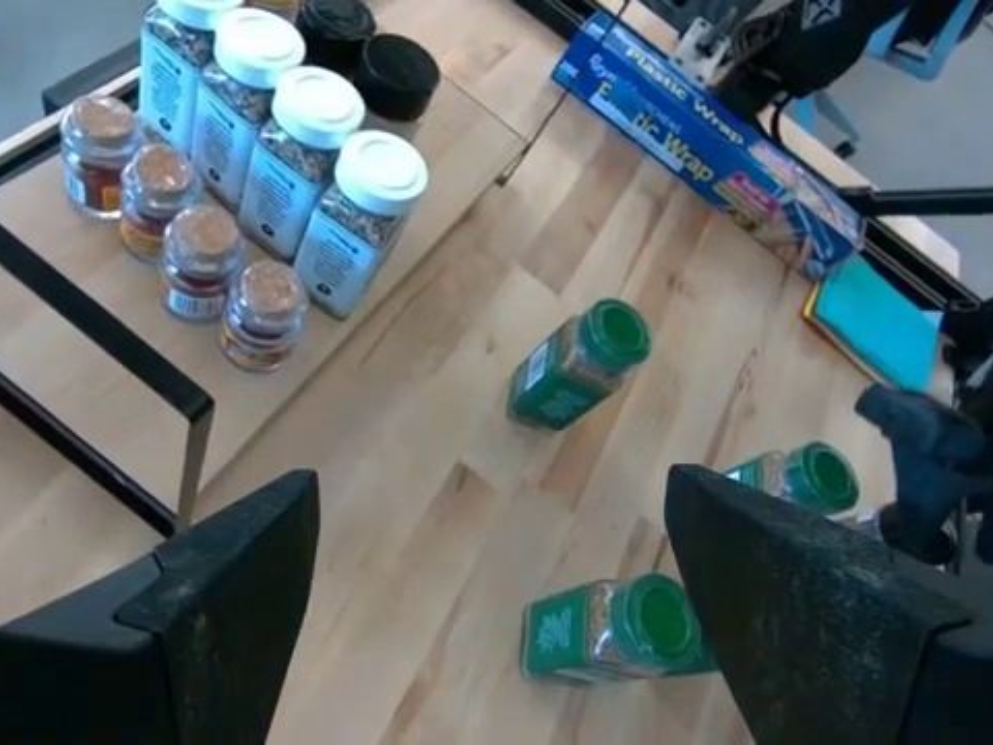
<question>Which one, the green jar at 611,630 or the white-topped jar at 307,131, is not the rightmost of the two?</question>
<answer>The white-topped jar</answer>
<question>If the items were numbered upward starting from the bottom of the picture, which of the green-lidded jar at 569,375 or the green jar at 611,630 gets the larger number?</question>
<answer>The green-lidded jar</answer>
<question>Seen from the wrist camera, if the green jar at 611,630 were carried over to a box held by the gripper, which way would the green jar at 611,630 move, right or left?</question>
<answer>Left</answer>
<question>Which way should a wrist camera swing, right or left, to re-center its view from the white-topped jar at 307,131 to the green-lidded jar at 569,375?</question>
<answer>Right</answer>
